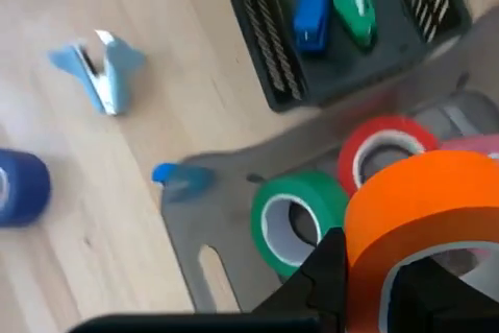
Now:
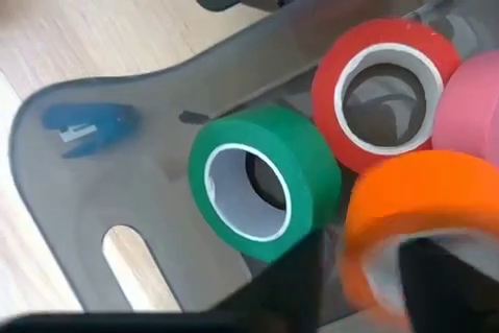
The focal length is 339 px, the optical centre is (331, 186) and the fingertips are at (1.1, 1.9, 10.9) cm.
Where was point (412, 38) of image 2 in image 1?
[406, 127]
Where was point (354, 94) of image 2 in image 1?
[367, 164]
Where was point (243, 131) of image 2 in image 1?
[295, 185]
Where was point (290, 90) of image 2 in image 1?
[323, 160]
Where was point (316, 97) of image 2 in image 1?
[341, 165]
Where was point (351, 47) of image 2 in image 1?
[366, 132]
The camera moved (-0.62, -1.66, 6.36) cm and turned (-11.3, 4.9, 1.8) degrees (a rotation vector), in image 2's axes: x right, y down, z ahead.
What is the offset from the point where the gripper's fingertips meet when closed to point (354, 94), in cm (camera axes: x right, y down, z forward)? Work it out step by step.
In image 1: (367, 164)
Lens distortion: small
Without the rotation = (367, 164) rotated by (11.3, -4.9, -1.8) degrees = (337, 95)
Parallax in x = 337 - 354 = -17 px
Pixels from centre = 337 - 331 = 6 px
Depth = (focal length * move right - pixels from centre * move ahead) / parallax = (339 * (-0.62) - 6 * 6.36) / (-17) = (-210.18 - 38.16) / (-17) = -248.34 / (-17) = 14.6 cm
Right of the camera = (x - centre x) * depth / focal length = (354 - 331) * 14.6 / 339 = 1.0 cm
Down from the camera = (y - centre y) * depth / focal length = (94 - 186) * 14.6 / 339 = -4.0 cm
Offset = (right, down, depth) - fingertips = (1.0, -4.0, 14.6) - (1.1, 1.9, 10.9) = (-0.1, -5.9, 3.7) cm
Is that point where the fingertips would close? no
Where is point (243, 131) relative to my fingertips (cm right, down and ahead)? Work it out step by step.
In image 1: (295, 185)
Lens distortion: small
Without the rotation = (295, 185) rotated by (11.3, -4.9, -1.8) degrees = (263, 118)
Parallax in x = 263 - 243 = 20 px
Pixels from centre = 263 - 331 = -68 px
Depth = (focal length * move right - pixels from centre * move ahead) / parallax = (339 * (-0.62) - (-68) * 6.36) / 20 = (-210.18 - (-432.48)) / 20 = 222.3 / 20 = 11.1 cm
Right of the camera = (x - centre x) * depth / focal length = (243 - 331) * 11.1 / 339 = -2.9 cm
Down from the camera = (y - centre y) * depth / focal length = (131 - 186) * 11.1 / 339 = -1.8 cm
Offset = (right, down, depth) - fingertips = (-2.9, -1.8, 11.1) - (1.1, 1.9, 10.9) = (-4.0, -3.7, 0.2) cm
Is that point where the fingertips would close? no
